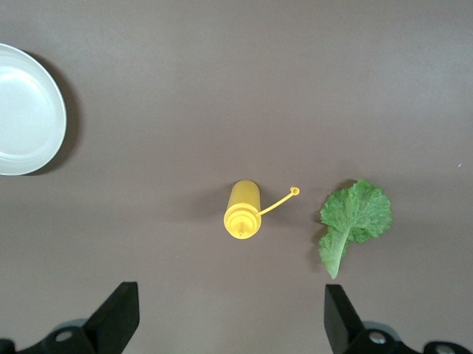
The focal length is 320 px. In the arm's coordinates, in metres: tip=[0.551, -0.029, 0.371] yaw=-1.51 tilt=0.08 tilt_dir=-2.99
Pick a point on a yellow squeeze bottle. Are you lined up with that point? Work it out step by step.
Yellow squeeze bottle: pixel (243, 213)
Going straight down, the gripper lands at: (244, 168)
Offset right in the image ≈ -0.001 m
Offset up in the image ≈ -0.032 m
Image right, in the arm's axes = (cos(yaw), sin(yaw)) = (cos(-1.51), sin(-1.51)) = (0.061, -0.998)
Image up, in the arm's axes = (-sin(yaw), cos(yaw)) = (0.998, 0.061)
Move = offset right × image right + offset up × image up = -0.001 × (0.061, -0.998) + (-0.032) × (0.998, 0.061) = (-0.032, -0.001) m
New position = tip + move = (0.551, -0.029) + (-0.032, -0.001) = (0.519, -0.030) m
Distance to move = √((-0.032)² + (-0.001)²) = 0.032 m
Lined up (within 0.02 m)? 0.032 ≥ 0.02, so no
